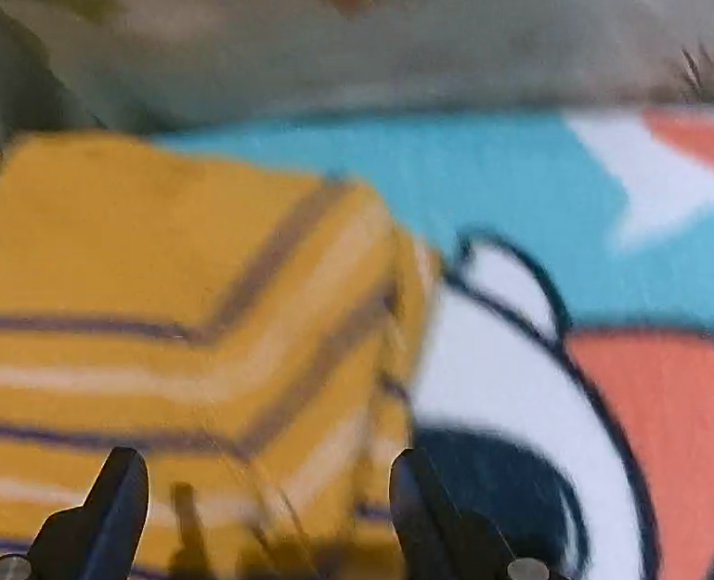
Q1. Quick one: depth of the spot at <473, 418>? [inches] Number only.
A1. 8.0

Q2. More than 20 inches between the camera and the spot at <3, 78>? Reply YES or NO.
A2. NO

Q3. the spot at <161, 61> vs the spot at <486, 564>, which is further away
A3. spot at <161, 61>

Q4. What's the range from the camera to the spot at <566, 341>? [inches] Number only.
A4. 8.5

